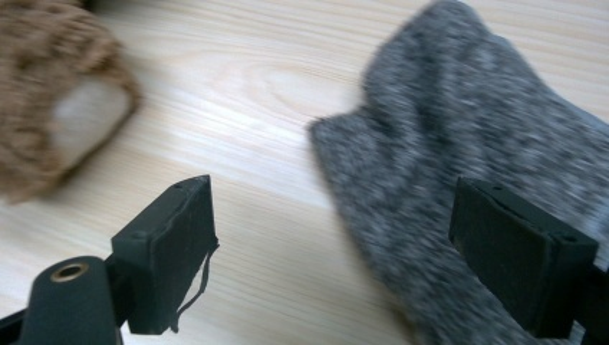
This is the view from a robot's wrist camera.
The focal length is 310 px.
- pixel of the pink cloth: pink cloth not found
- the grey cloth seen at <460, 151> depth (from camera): 13.1 centimetres
